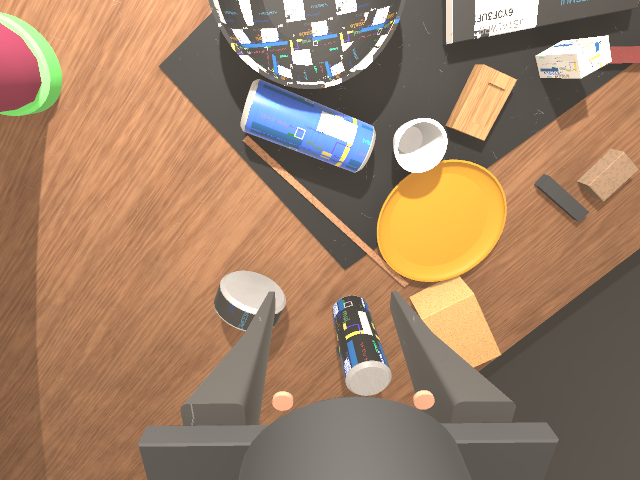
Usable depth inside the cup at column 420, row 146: 3.8 centimetres
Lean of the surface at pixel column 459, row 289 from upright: 0 degrees
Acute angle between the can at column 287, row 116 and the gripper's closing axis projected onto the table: 21 degrees
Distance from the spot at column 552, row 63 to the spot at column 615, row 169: 17.0 centimetres
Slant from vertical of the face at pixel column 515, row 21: 90 degrees
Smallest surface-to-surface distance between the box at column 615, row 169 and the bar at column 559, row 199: 1.8 centimetres
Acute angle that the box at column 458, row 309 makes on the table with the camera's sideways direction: 60 degrees
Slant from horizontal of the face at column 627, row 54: 0 degrees
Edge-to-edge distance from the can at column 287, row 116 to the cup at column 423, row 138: 2.1 centimetres
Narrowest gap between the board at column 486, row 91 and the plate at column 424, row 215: 2.6 centimetres
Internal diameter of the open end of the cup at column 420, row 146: 4.9 centimetres
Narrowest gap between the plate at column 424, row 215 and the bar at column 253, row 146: 0.7 centimetres
